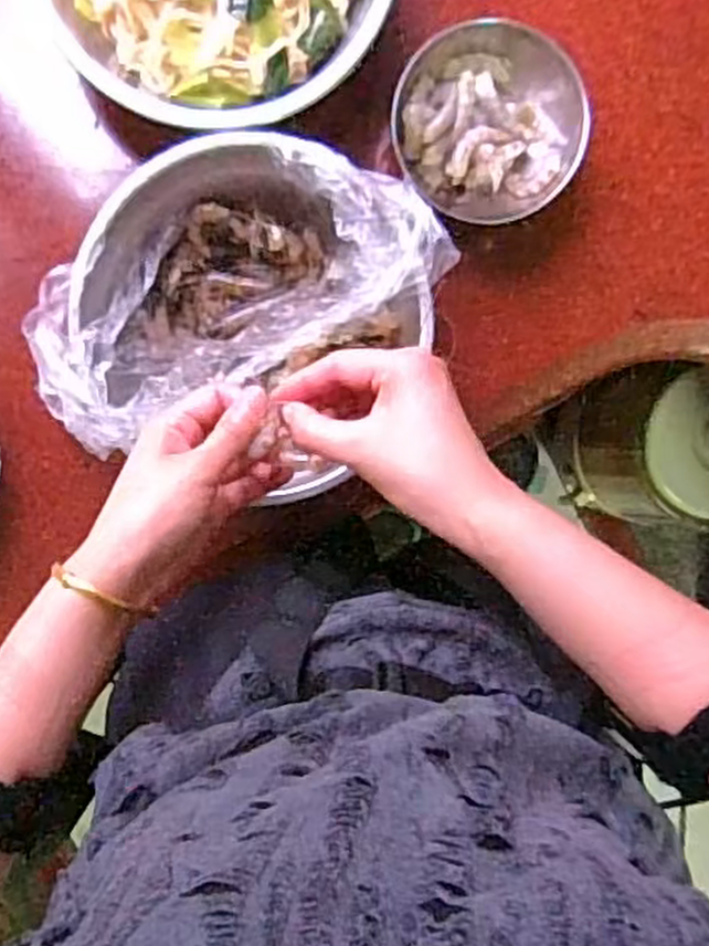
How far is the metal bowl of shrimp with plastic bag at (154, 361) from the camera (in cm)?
52.0
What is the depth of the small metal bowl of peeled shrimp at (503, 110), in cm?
53.3
